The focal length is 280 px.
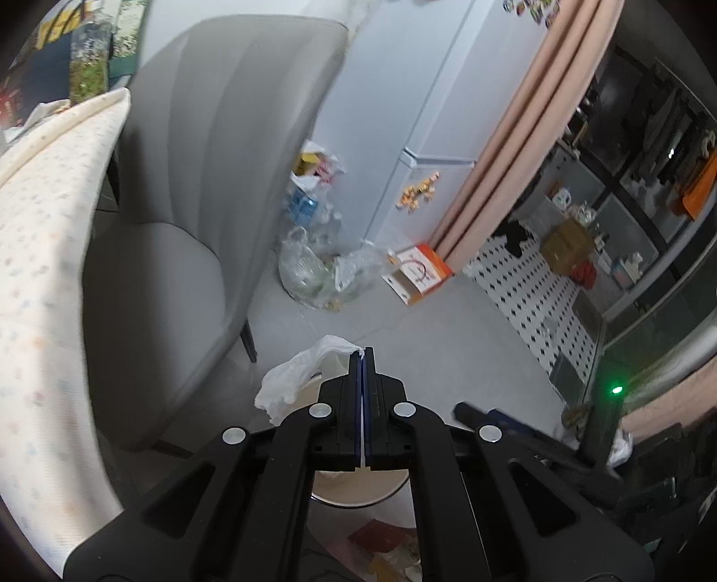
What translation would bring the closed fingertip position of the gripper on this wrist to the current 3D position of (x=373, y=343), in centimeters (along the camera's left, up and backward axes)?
(-5.4, -17.1, -86.5)

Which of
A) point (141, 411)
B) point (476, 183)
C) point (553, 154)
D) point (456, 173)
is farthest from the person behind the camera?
point (553, 154)

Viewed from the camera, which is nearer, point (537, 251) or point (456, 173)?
point (456, 173)

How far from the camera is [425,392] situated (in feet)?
3.059

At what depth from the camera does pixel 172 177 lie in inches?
16.94

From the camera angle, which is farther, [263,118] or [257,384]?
[257,384]

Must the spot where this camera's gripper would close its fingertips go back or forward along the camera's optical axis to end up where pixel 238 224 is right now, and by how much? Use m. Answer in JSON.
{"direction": "forward", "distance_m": 0.223}

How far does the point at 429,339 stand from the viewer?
1.087 m

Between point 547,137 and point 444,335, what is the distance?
92.1 centimetres

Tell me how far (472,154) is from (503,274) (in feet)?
3.050

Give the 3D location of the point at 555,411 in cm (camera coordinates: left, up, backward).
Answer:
(-101.2, -64.1, -104.4)

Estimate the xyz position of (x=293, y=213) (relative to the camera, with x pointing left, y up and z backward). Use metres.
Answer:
(0.221, 0.252, -0.905)

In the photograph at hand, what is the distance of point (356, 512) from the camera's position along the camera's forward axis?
61.5cm

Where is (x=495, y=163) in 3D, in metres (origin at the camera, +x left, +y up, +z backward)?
(-0.549, 0.494, -0.923)

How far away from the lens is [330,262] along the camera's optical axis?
927mm

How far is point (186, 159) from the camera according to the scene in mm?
405

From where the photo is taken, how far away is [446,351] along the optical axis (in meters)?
1.074

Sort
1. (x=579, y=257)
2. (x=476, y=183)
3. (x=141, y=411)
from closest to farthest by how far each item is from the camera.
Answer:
(x=141, y=411) < (x=476, y=183) < (x=579, y=257)

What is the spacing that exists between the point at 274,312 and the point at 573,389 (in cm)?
165.8

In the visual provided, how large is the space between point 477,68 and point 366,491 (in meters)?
1.025

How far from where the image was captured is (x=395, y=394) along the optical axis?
92 mm

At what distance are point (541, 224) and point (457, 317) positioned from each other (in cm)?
177.6

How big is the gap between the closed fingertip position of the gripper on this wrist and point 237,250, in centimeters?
30.4

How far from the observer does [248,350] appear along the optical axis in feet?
2.438

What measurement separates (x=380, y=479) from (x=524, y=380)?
3.380 feet

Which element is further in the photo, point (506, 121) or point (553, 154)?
point (553, 154)

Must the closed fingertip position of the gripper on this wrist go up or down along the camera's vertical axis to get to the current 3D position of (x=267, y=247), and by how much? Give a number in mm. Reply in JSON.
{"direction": "up", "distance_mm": 88}
